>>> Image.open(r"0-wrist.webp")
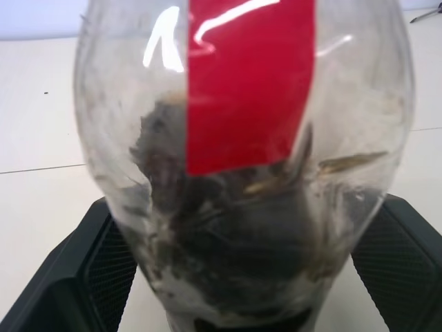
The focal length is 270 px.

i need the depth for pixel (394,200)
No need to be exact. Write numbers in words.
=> Eight centimetres
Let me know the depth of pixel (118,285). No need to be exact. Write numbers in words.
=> Seven centimetres
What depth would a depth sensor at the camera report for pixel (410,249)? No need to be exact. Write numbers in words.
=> Six centimetres
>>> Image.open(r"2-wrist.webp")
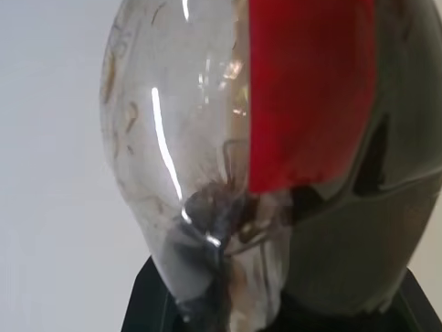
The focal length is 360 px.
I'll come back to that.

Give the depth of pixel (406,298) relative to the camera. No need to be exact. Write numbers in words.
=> Seven centimetres
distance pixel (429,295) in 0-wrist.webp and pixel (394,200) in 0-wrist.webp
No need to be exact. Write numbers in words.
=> Three centimetres
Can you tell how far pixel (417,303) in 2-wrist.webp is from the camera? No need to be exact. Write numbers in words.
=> Seven centimetres
